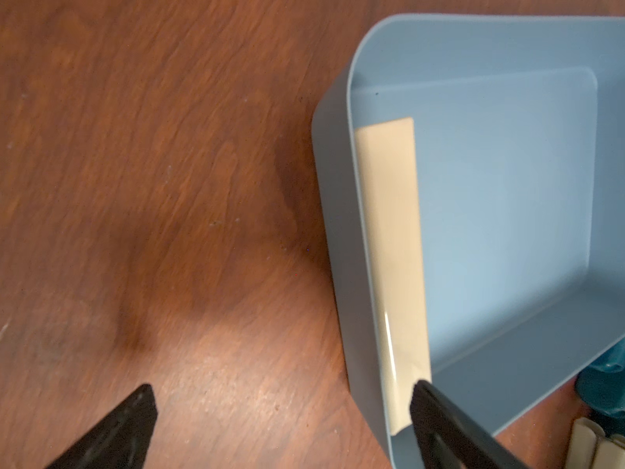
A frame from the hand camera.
How far does point (111, 231) lie from the point of view of this shot in millimeters?
roughly 95 mm
How far does point (299, 429) lie from the point of view of this shot in millimeters?
roughly 145 mm
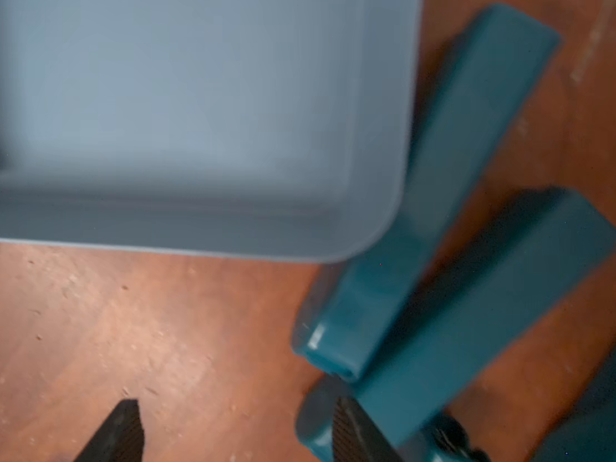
How far does point (576, 441) lie from the point of view of this shot in millimeters?
roughly 192 mm
How far does point (209, 169) lie from the point of view of this shot in millimeters?
roughly 164 mm
